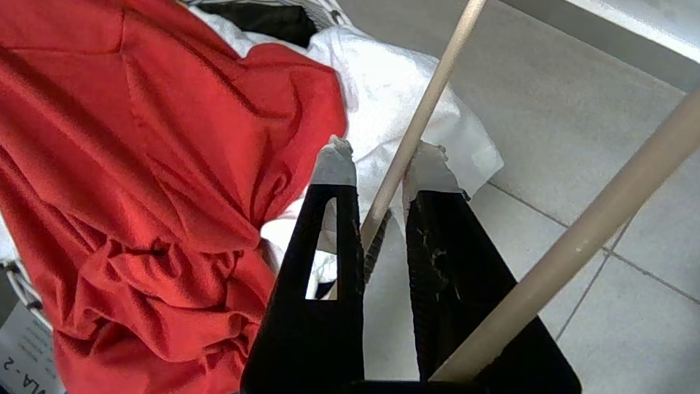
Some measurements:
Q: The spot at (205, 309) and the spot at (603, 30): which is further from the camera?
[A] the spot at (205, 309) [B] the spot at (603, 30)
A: B
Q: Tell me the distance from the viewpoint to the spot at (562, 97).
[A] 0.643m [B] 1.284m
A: A
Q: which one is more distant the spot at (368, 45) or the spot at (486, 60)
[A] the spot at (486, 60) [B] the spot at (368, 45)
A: A
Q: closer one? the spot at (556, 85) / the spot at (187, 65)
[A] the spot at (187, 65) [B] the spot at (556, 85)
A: A
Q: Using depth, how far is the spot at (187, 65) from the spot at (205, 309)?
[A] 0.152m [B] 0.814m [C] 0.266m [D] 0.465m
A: A
